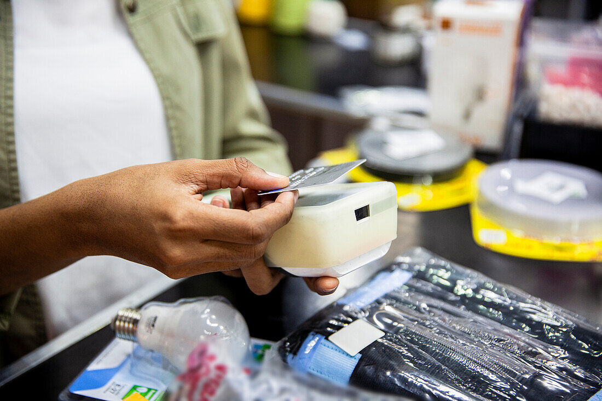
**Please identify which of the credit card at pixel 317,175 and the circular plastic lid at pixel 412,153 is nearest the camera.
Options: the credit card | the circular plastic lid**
the credit card

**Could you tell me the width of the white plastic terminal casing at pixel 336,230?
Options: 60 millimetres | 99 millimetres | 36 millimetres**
60 millimetres

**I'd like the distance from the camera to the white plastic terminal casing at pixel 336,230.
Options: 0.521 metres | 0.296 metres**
0.521 metres

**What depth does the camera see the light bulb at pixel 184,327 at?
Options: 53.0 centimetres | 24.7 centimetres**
53.0 centimetres

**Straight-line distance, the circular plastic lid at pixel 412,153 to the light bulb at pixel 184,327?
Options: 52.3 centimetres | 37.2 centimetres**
37.2 centimetres

